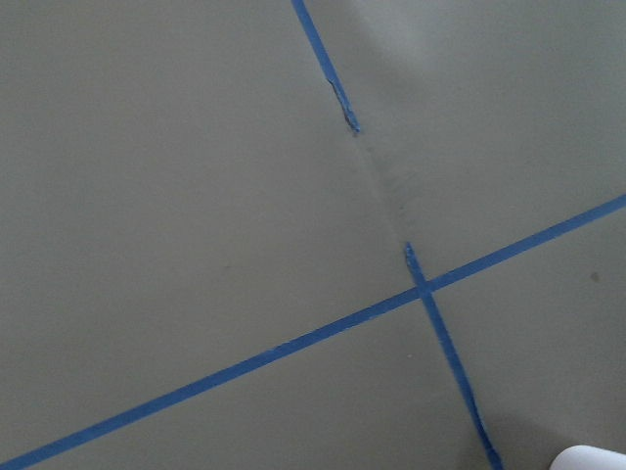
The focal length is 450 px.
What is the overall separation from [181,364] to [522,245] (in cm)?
30.1

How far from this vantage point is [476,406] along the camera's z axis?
37.0 centimetres

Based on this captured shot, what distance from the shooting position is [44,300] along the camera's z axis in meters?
0.358

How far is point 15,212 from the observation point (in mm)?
366

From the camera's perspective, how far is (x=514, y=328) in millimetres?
381

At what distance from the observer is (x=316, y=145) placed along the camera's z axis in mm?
392

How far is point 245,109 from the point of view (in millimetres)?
392

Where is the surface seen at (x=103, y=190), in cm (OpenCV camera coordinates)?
(-17.3, -3.9, 37.3)

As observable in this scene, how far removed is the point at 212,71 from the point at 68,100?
0.401 feet

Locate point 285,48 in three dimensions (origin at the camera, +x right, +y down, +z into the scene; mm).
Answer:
(-25, -167, 403)

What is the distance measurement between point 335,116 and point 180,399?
26.5cm

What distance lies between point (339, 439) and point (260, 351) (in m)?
0.093

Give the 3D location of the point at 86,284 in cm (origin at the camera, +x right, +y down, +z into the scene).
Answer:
(-18.1, 3.7, 36.2)

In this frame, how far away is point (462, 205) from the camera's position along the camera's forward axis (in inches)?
15.49

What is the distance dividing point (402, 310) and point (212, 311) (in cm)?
15.5

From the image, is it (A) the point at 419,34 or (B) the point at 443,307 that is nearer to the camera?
(B) the point at 443,307

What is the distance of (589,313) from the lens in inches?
15.24

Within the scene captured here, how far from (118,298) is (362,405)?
0.697 ft

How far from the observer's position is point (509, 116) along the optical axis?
0.409 metres

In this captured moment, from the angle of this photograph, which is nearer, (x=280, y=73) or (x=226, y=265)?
(x=226, y=265)
